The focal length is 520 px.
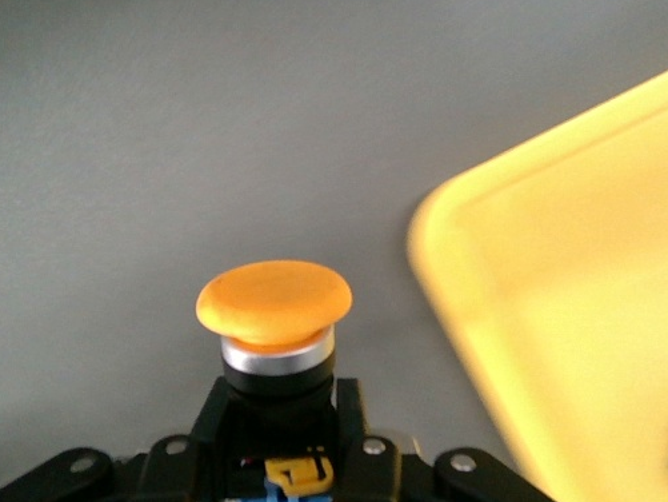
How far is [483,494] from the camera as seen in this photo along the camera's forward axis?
102mm

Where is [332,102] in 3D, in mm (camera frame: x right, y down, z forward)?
(-1, -79, 272)

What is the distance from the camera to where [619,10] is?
24.7cm

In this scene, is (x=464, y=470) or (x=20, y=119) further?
(x=20, y=119)

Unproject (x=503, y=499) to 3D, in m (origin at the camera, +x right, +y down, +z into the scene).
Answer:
(0.032, 0.047, 0.101)

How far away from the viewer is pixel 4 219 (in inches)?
12.19

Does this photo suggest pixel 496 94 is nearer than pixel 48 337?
Yes

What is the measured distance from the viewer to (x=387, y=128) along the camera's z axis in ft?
0.898

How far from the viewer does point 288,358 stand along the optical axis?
0.119m

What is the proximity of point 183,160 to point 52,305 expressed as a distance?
13.5 cm

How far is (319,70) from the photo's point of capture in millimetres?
267

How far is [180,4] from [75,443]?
0.303 meters

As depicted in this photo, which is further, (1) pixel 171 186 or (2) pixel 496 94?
(1) pixel 171 186

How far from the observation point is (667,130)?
10.29 inches

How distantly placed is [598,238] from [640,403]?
0.109 meters

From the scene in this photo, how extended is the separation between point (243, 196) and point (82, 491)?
0.674 ft

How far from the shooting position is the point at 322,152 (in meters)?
0.281

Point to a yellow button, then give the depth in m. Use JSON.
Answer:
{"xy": [274, 301], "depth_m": 0.124}
